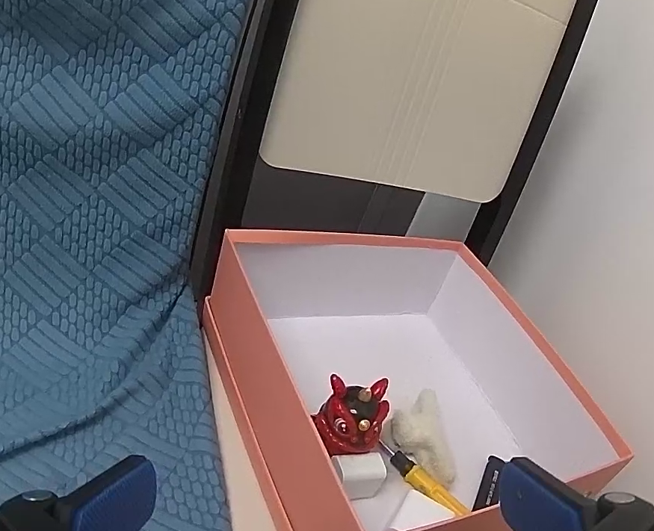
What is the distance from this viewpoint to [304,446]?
1.264 feet

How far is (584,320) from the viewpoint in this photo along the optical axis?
70.4cm

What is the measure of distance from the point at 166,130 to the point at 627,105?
56.1cm

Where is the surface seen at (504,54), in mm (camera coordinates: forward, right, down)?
(557, 184, -227)

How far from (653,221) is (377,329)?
369mm

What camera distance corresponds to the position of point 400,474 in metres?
0.510

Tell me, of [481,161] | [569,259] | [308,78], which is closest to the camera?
[308,78]

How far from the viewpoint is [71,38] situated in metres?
0.433

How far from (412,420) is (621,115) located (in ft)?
1.588

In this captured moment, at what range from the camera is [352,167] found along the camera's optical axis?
0.582 metres

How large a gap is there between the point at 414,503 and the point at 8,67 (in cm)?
52.7

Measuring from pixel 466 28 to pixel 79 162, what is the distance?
39.1 cm

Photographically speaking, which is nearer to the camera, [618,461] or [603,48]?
[618,461]

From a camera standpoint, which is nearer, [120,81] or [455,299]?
[120,81]

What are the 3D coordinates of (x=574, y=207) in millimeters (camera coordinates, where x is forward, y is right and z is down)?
(735, 337, -87)

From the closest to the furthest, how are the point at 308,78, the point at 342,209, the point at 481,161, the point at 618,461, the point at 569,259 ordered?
the point at 618,461, the point at 308,78, the point at 481,161, the point at 569,259, the point at 342,209

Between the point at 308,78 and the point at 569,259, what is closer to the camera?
the point at 308,78

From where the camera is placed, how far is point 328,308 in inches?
26.23

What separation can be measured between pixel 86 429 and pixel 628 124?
711 millimetres

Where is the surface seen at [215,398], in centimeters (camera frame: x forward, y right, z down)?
(53.5, -10.8, 12.6)

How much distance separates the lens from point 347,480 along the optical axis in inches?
17.63

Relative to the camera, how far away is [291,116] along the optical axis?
1.739ft

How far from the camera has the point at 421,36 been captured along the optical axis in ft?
1.712
